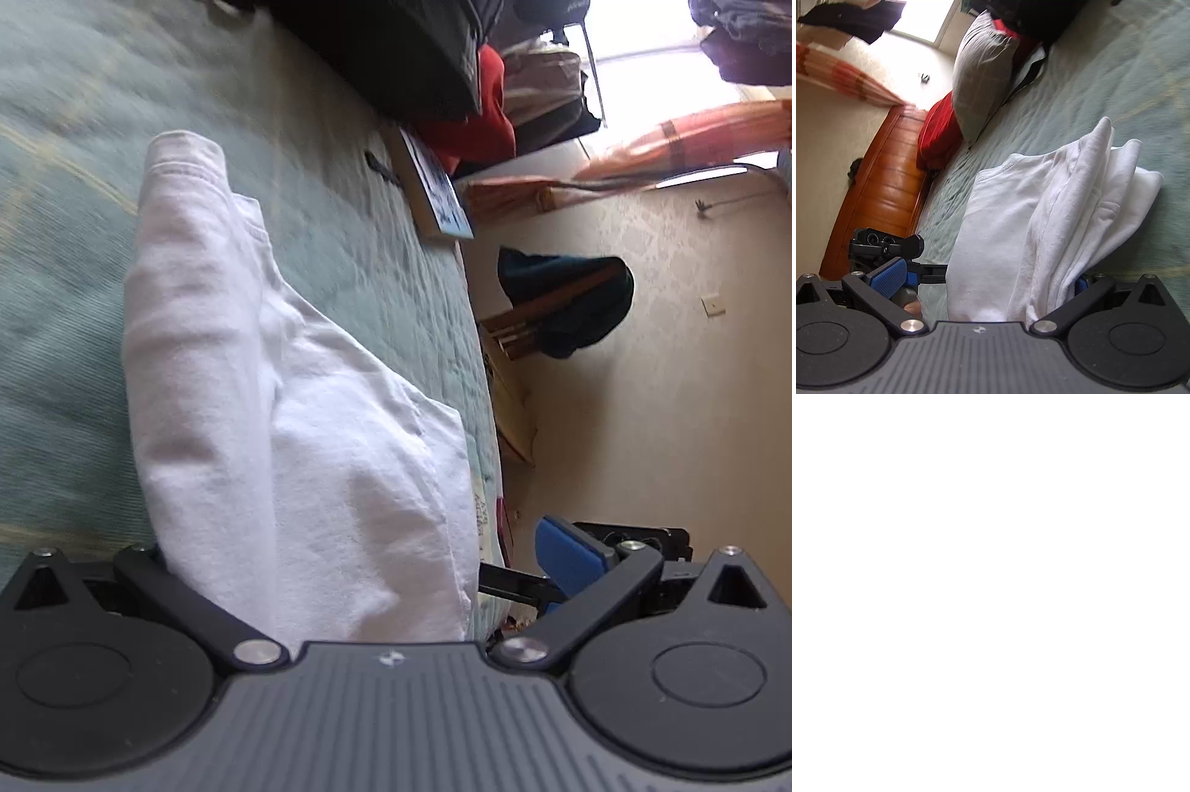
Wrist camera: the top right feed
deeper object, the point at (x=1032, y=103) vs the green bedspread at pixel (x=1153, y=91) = The point at (x=1032, y=103)
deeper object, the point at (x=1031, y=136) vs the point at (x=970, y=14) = The point at (x=970, y=14)
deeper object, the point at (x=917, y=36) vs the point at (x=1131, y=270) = The point at (x=917, y=36)
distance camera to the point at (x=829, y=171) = 132 cm
